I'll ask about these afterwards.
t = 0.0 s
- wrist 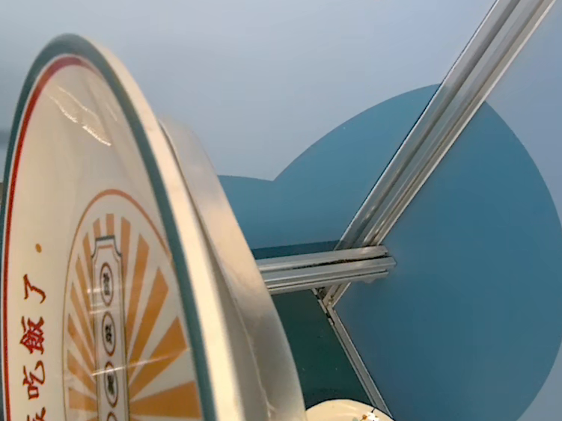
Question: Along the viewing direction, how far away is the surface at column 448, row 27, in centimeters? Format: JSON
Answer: {"value_cm": 52.9}

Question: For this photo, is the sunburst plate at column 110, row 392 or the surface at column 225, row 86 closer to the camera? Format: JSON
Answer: {"value": "sunburst plate at column 110, row 392"}

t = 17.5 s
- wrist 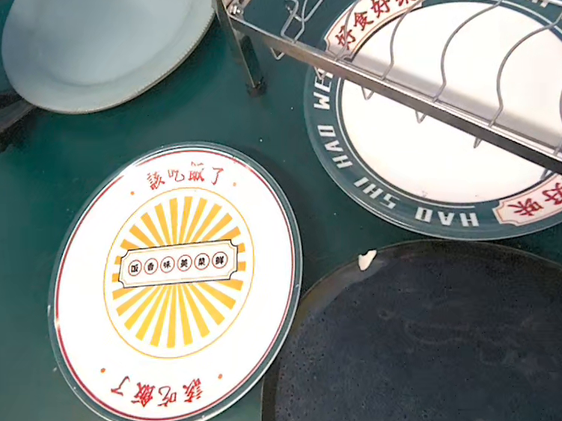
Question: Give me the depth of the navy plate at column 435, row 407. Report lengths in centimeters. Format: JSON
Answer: {"value_cm": 28.8}

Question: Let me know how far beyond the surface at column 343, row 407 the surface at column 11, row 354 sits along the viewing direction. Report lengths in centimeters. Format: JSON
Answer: {"value_cm": 5.8}

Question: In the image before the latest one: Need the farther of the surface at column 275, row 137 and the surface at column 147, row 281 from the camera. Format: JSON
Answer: {"value": "surface at column 275, row 137"}

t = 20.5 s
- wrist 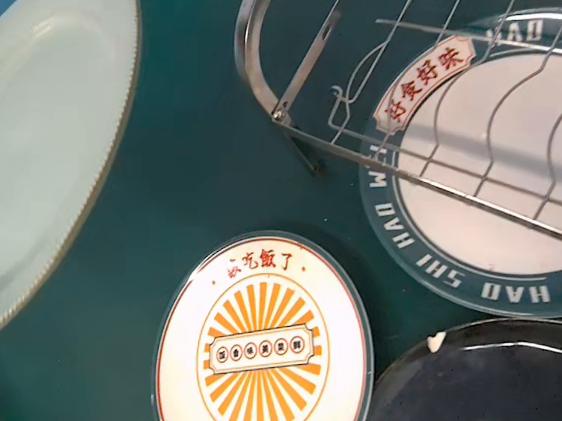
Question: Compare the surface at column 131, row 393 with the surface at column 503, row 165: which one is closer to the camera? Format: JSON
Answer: {"value": "surface at column 503, row 165"}

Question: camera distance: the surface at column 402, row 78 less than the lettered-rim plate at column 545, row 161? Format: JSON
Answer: {"value": false}

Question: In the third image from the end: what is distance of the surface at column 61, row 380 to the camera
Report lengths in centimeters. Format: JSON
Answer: {"value_cm": 19.8}

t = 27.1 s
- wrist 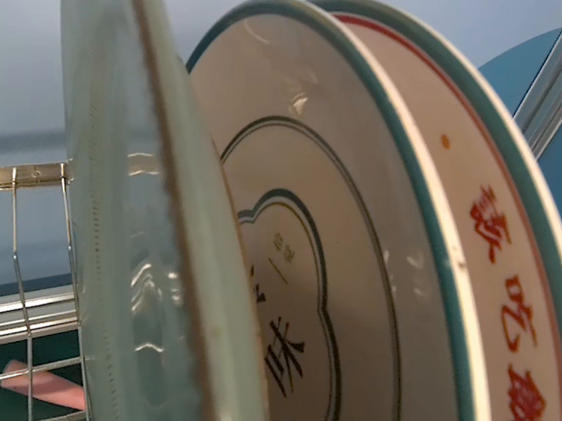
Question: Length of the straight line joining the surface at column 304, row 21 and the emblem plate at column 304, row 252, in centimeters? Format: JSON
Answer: {"value_cm": 6.2}

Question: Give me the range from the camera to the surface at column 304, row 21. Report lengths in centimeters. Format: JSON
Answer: {"value_cm": 12.5}

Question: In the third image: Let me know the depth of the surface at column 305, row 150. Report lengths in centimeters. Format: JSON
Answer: {"value_cm": 40.2}

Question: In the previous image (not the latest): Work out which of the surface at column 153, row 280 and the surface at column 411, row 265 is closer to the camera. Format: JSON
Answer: {"value": "surface at column 411, row 265"}

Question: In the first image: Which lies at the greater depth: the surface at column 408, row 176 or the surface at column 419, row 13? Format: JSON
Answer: {"value": "surface at column 408, row 176"}

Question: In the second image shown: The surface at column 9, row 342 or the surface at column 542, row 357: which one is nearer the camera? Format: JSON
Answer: {"value": "surface at column 542, row 357"}

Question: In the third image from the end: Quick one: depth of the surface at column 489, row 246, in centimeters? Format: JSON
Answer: {"value_cm": 30.2}

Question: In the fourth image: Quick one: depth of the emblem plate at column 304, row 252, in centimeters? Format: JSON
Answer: {"value_cm": 15.2}

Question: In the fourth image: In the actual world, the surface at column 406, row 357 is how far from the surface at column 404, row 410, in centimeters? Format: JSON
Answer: {"value_cm": 1.1}

